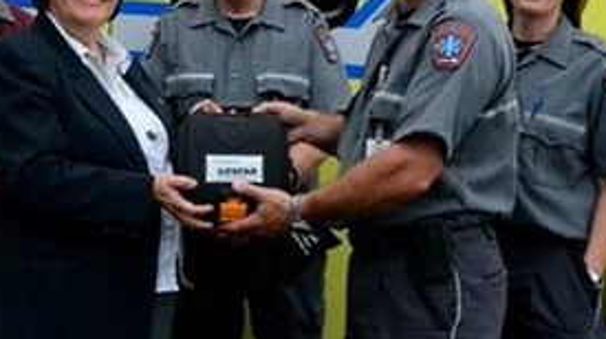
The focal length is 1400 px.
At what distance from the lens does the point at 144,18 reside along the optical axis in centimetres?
456

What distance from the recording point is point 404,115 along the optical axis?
127 inches

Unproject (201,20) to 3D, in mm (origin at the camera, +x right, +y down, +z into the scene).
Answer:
(-312, -458, 4295)

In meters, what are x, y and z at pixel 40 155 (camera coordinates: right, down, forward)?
(-0.58, -0.03, 3.06)

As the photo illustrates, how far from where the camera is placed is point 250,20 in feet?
14.0

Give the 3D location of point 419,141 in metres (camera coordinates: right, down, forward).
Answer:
(0.26, -0.06, 3.19)

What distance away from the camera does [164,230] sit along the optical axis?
3289mm

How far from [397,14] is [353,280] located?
67cm

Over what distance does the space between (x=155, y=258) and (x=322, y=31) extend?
4.25 ft

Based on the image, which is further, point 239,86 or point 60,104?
point 239,86

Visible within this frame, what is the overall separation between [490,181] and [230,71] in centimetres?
117

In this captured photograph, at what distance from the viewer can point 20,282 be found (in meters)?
3.14

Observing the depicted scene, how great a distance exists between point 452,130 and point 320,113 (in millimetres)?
1064

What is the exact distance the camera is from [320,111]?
426 cm

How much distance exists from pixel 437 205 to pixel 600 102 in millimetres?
757

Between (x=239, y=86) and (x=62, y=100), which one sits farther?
(x=239, y=86)

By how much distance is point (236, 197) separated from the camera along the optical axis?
10.6 ft

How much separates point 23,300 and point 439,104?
1.04 metres

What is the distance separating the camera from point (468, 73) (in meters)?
3.19

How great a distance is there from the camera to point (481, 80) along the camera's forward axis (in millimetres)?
3209
